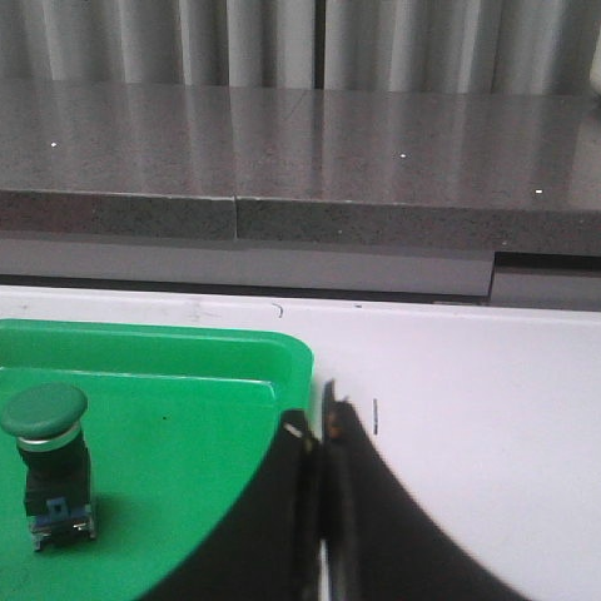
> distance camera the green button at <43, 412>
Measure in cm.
28.5 centimetres.
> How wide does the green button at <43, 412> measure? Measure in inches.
About 1.4 inches.
